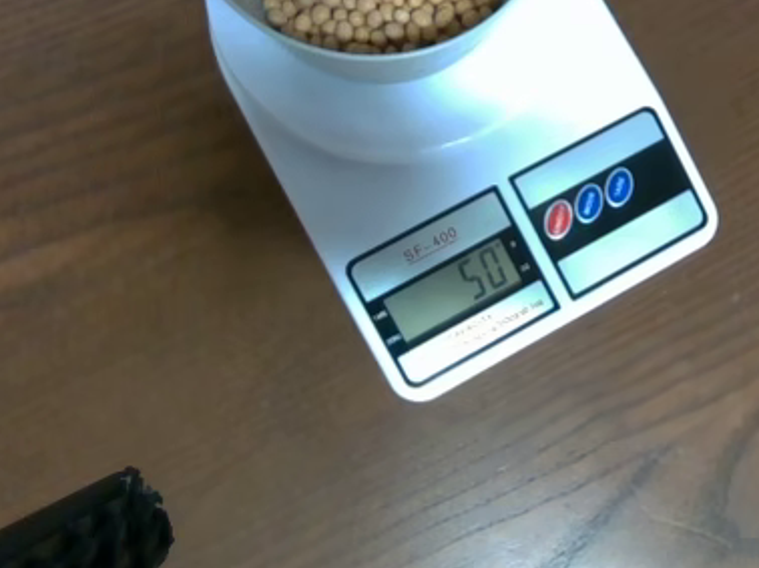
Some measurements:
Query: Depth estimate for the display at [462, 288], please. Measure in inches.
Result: 10.1in.
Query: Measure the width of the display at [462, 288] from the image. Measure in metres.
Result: 0.020m.
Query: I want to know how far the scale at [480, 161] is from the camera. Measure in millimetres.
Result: 258mm.
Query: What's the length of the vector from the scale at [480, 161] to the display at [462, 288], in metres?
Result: 0.050m.
